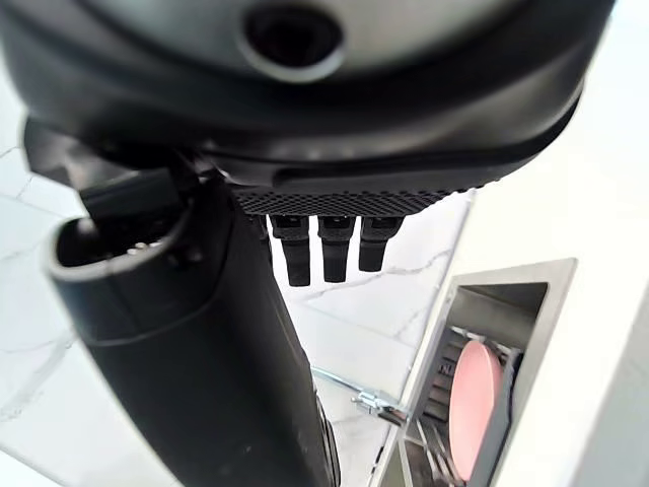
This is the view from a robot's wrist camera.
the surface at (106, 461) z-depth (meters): 0.620
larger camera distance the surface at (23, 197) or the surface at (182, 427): surface at (23, 197)
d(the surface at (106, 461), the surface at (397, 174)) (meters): 0.840
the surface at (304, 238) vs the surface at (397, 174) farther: surface at (304, 238)
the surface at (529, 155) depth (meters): 0.065
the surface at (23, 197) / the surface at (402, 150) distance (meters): 0.872
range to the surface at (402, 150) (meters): 0.061
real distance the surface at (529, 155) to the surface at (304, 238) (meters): 0.113
